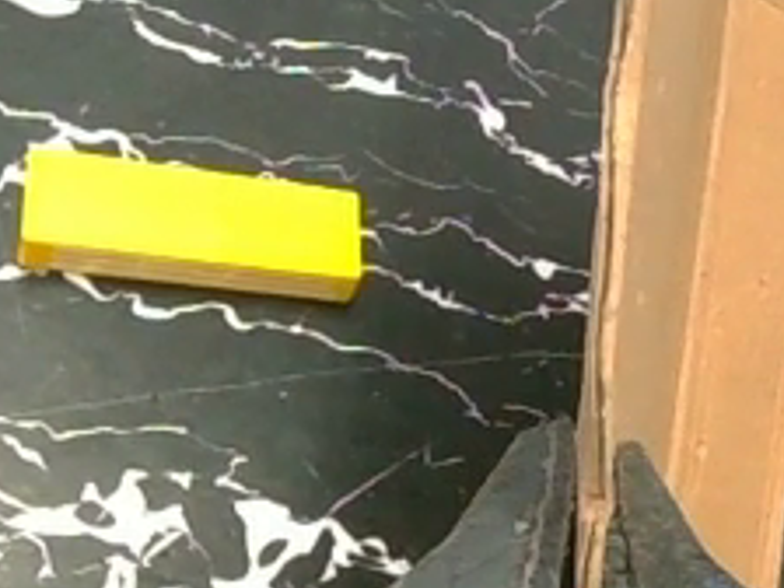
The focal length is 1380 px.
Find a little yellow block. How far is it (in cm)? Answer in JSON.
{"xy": [162, 222], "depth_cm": 35.7}
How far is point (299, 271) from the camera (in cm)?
36.7
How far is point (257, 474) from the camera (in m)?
0.348
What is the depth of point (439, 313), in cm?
39.7
